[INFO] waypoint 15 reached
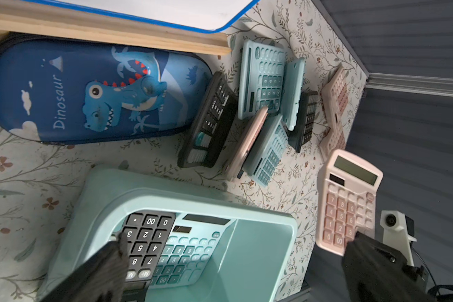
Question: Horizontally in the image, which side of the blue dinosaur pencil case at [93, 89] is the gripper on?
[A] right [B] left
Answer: A

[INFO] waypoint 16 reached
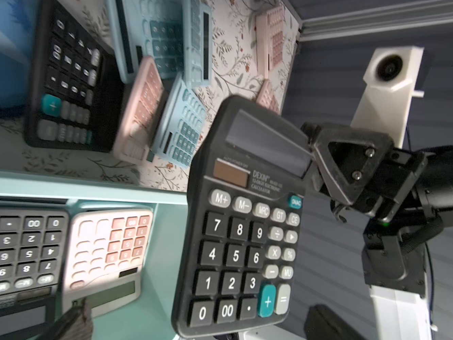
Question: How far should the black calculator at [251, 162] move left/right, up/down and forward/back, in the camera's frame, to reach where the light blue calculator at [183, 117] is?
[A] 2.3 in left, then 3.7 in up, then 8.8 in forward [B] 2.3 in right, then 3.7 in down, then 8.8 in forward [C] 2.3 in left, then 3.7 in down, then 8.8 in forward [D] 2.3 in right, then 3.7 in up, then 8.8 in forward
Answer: A

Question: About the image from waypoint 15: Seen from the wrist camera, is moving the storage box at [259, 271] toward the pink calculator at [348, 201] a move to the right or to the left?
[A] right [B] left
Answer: A

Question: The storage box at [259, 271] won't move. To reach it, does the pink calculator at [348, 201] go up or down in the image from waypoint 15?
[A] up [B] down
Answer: B

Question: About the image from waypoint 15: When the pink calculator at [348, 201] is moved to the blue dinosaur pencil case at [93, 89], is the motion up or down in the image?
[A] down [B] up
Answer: B

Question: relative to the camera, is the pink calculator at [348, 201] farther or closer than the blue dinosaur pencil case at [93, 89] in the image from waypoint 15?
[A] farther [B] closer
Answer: A

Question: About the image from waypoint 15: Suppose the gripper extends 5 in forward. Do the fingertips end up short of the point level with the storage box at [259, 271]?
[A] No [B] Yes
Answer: B

